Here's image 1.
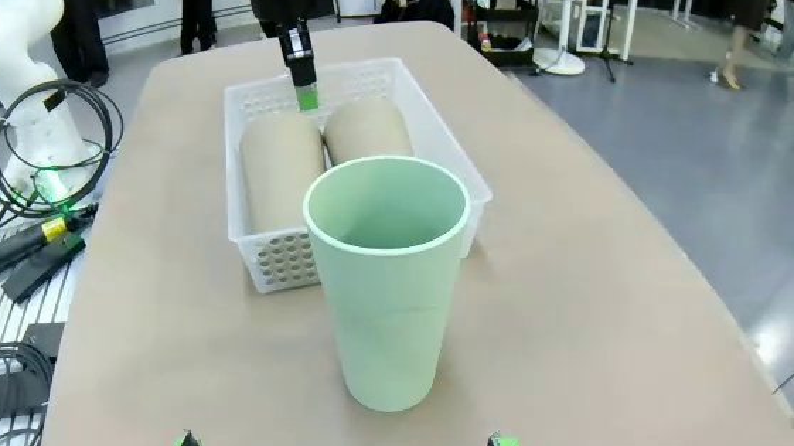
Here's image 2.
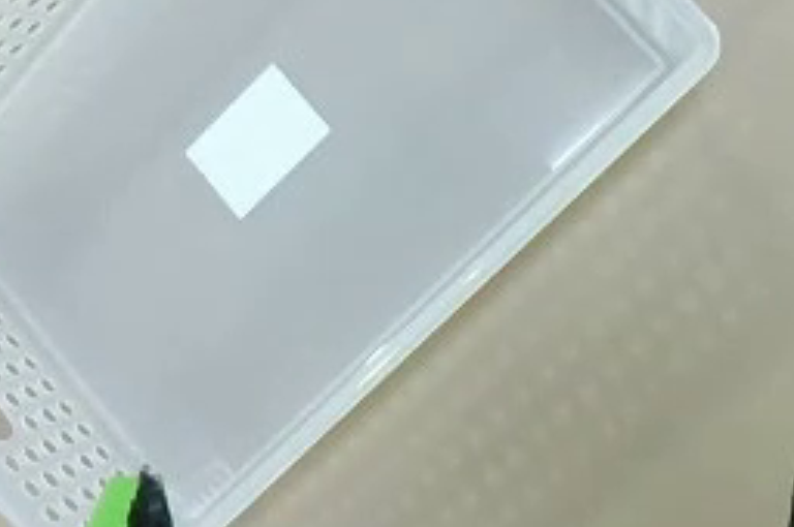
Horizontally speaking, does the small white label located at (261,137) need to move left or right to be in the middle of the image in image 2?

Right

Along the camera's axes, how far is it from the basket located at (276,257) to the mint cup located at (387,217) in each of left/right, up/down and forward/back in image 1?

8.0 cm to the right, 1.6 cm up, 10.1 cm back

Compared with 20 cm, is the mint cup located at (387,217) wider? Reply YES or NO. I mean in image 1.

NO

